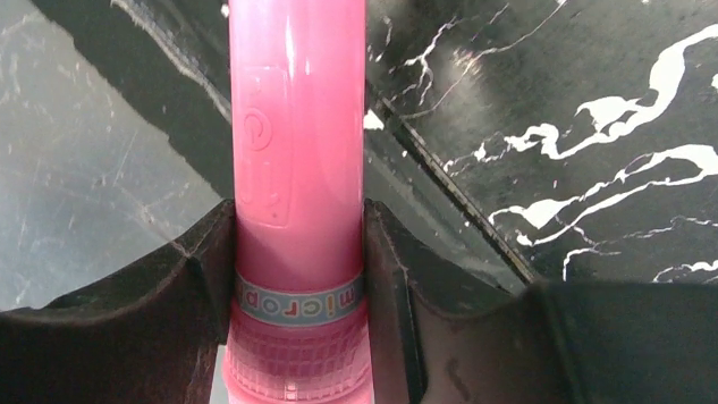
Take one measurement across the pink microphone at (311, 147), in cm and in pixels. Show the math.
Actual span ≈ 3.1 cm
Edges: (234, 147), (362, 147)
Span in pixels = 362 − 234 = 128 px
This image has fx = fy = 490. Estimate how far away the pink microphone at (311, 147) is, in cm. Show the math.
Distance from the camera = focal length × actual span ÷ span in pixels = 490 × 3.1 ÷ 128 = 11.9 cm
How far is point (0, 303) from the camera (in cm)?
47.5
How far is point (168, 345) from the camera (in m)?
0.075
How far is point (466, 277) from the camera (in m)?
0.087
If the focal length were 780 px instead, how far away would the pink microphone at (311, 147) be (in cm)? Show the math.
Distance from the camera = focal length × actual span ÷ span in pixels = 780 × 3.1 ÷ 128 = 18.9 cm
